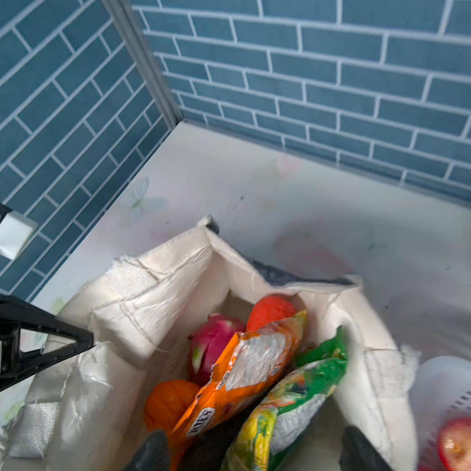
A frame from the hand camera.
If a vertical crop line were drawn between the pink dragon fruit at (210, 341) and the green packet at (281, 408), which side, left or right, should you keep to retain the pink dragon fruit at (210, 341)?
Left.
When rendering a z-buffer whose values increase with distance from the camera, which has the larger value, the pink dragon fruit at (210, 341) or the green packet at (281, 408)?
The pink dragon fruit.
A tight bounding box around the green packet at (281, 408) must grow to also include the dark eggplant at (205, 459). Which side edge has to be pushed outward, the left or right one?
Left.
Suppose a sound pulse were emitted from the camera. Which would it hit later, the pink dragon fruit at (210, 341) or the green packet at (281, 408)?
The pink dragon fruit.
